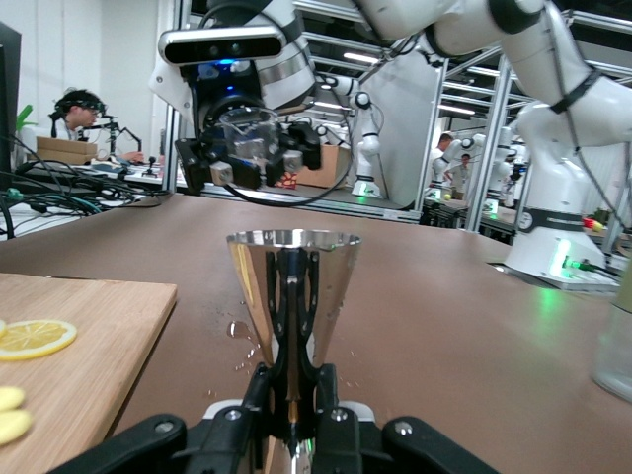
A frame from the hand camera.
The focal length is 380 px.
Prompt: please estimate depth for the jigger near <293, 287>
Response: Maybe 11.9 centimeters.

Prompt: Which object lies further away from the lens, the cup near <248, 134> or pixel <534, 249>?
Response: Farther: pixel <534, 249>

Prompt: Work out which of pixel <79, 448> and pixel <434, 343> is closer to the camera.
Response: The nearer one is pixel <79, 448>.

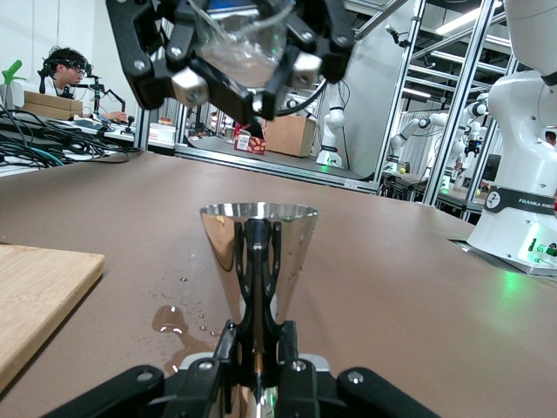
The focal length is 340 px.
Prompt: please estimate depth for pixel <485, 210>
Response: Maybe 74.7 centimeters.

Prompt: Which object lies further away from the lens, the jigger near <229, 239> or the cup near <239, 36>?
Response: Farther: the cup

Prompt: Work out which of pixel <74, 148> and pixel <334, 220> is closer to the camera.
Response: The nearer one is pixel <334, 220>.

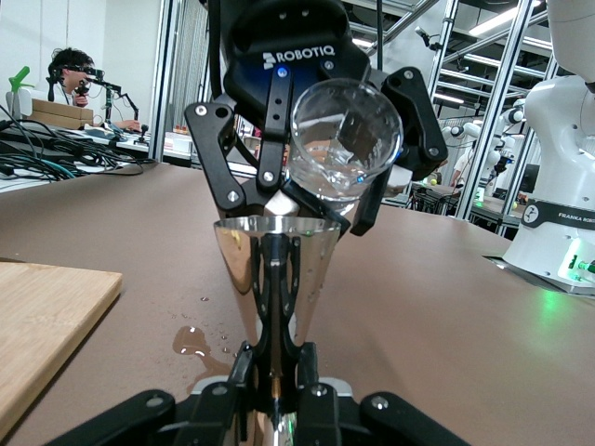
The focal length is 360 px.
Prompt: please estimate depth for the small puddle near <192, 343>
Response: Maybe 28.4 centimeters.

Prompt: Which object lies further away from the lens, the silver jigger near <276, 269> or pixel <191, 255>?
Response: Farther: pixel <191, 255>

Prompt: Work out which of pixel <62, 336> and pixel <101, 321> is closer to the camera.
Response: The nearer one is pixel <62, 336>.

